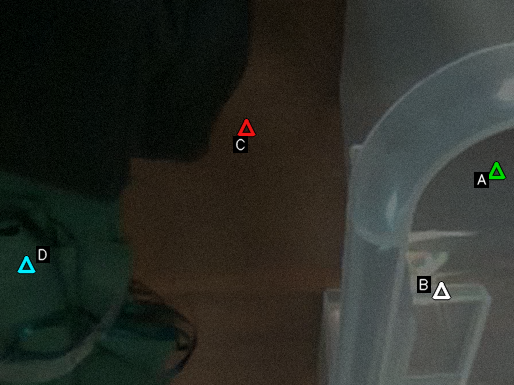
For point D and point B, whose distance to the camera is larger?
point B
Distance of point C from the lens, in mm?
approximately 277 mm
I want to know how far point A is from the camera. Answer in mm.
approximately 295 mm
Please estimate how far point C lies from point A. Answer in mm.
approximately 101 mm
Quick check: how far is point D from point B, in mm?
approximately 191 mm
